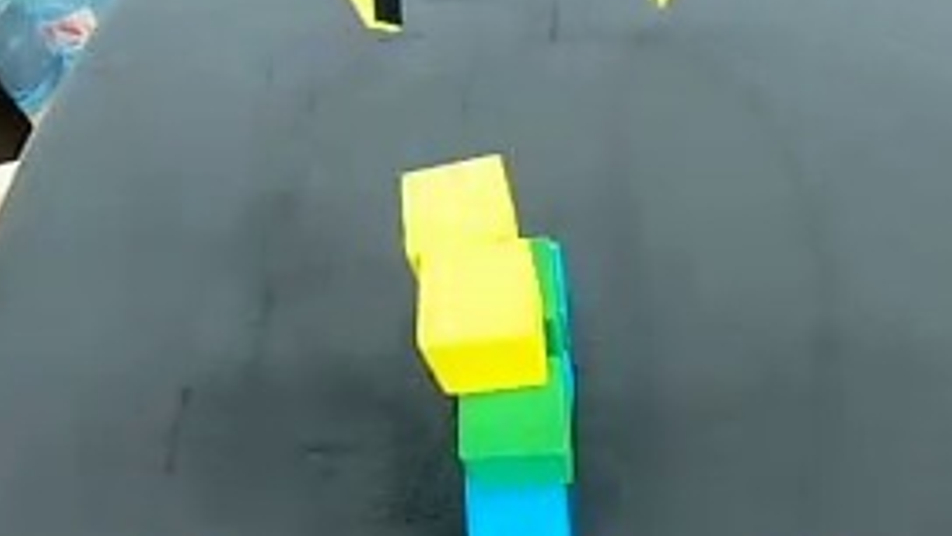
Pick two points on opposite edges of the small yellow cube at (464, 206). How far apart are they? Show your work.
Real size ~ 3.1 cm
Endpoints: (405, 222), (510, 195)
Size in the image = sqrt((510 - 405)**2 + (222 - 195)**2) = 108 px
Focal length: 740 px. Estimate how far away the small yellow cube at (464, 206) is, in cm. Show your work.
Depth = focal length * real size / size in the image = 740 * 3.1 / 108 = 21.2 cm
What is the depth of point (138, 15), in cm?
46.2
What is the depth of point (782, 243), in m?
0.28
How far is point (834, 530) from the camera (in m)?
0.23
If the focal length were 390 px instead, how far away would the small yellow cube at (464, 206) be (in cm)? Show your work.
Depth = focal length * real size / size in the image = 390 * 3.1 / 108 = 11.2 cm
